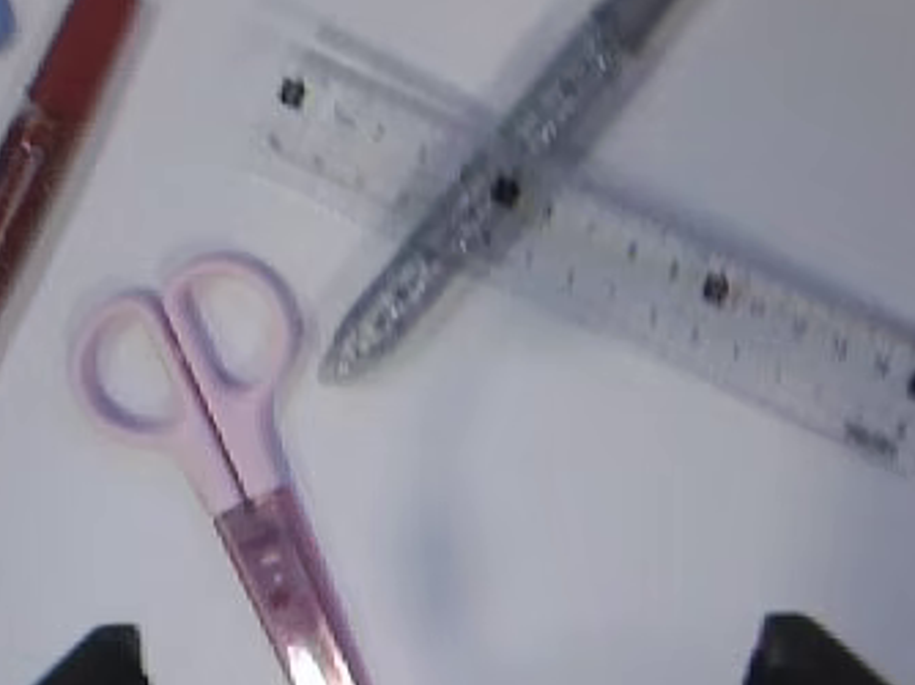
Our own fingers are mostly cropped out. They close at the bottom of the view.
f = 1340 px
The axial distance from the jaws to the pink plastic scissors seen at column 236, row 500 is 17.1 centimeters.
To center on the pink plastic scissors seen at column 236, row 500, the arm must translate left.
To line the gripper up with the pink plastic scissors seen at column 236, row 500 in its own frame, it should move 4.4 centimeters left and 8.0 centimeters down.
